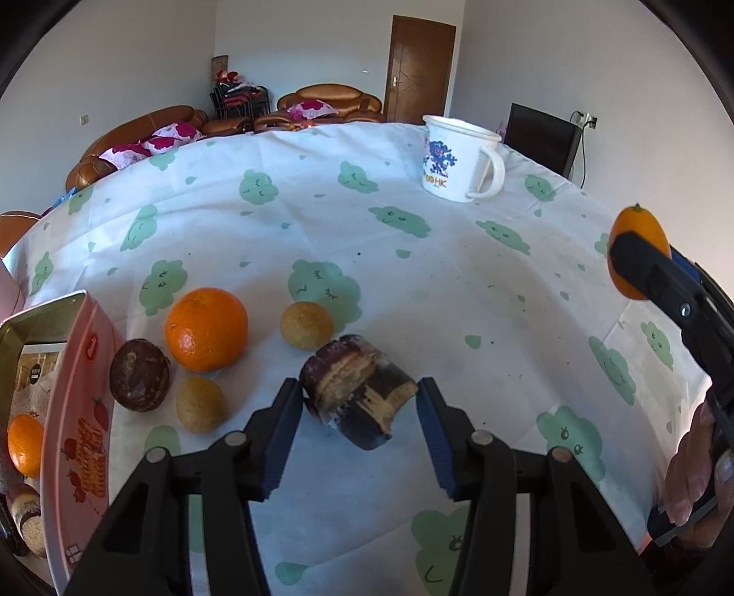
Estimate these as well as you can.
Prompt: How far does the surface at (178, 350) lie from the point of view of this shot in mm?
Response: 118 millimeters.

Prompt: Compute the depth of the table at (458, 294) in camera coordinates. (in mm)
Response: 190 millimeters.

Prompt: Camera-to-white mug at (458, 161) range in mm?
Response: 268 millimeters.

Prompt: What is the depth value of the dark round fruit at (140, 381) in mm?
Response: 105 millimeters.

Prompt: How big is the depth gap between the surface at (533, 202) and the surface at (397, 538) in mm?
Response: 214 millimeters.

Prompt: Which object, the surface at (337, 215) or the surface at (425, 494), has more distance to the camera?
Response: The surface at (337, 215).

